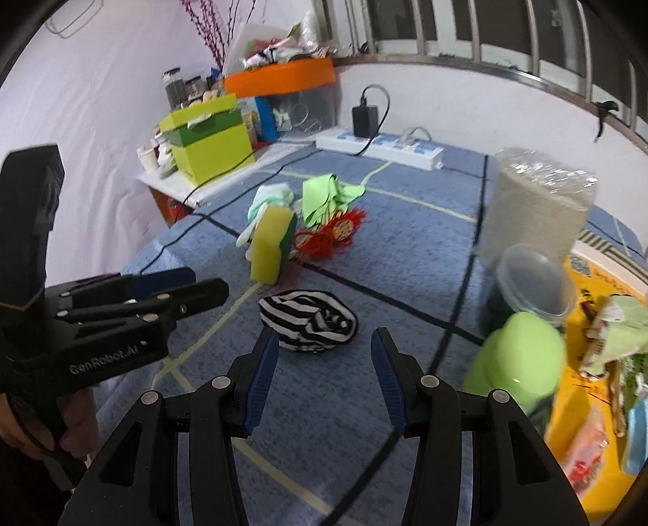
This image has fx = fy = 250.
- Measure the straight-line distance from the spot at pixel <428, 272> to the spot at pixel <233, 301>. Answer in centimeters.
- 18.4 cm
- I want to know how far the spot at pixel <163, 245> is from the camera. Answer in centimeters.
- 29.7 cm
- Is the distance from the camera to the spot at pixel <224, 385> smaller than the distance from the camera to the spot at pixel <436, 315>?
- Yes
